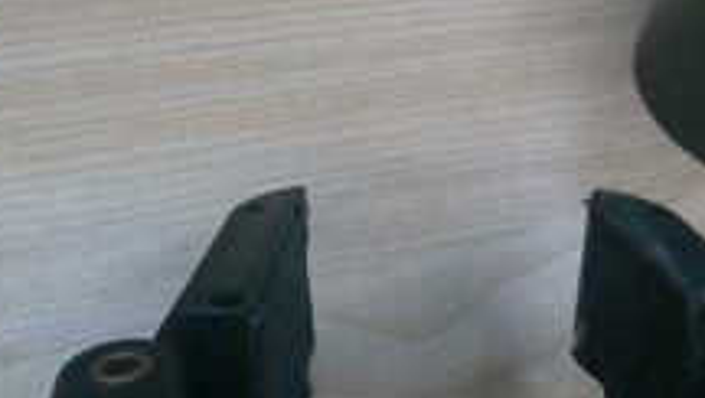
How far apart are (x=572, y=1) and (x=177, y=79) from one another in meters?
0.09

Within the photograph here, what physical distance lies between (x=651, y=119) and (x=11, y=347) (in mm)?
125

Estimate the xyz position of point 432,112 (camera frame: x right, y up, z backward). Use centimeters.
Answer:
(1.6, 1.7, -14.1)

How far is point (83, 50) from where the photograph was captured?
14.3cm

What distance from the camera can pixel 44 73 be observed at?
0.14m

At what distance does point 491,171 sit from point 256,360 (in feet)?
0.25

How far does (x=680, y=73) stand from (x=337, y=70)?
67 millimetres

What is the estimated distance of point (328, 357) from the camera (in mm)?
115

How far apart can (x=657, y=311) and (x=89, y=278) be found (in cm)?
8.8

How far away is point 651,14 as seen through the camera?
0.491 ft

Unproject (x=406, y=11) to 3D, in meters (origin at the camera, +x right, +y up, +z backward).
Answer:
(0.012, 0.040, -0.154)

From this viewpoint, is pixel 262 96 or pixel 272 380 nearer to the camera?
pixel 272 380

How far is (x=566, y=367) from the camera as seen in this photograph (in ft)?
0.38

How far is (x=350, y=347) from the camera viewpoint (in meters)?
0.12

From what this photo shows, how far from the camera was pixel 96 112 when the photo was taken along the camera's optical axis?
136 millimetres

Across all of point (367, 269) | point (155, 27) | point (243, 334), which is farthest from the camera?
point (155, 27)

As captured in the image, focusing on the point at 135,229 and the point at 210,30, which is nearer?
the point at 135,229

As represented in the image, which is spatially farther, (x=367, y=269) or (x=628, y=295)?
(x=367, y=269)

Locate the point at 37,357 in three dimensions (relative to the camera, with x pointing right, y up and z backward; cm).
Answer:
(-4.9, -2.5, -11.2)

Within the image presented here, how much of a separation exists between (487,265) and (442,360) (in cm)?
2.0

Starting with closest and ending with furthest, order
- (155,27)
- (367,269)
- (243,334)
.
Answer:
(243,334)
(367,269)
(155,27)

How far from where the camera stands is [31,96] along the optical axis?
137 millimetres

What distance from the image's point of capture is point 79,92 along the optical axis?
5.43 inches
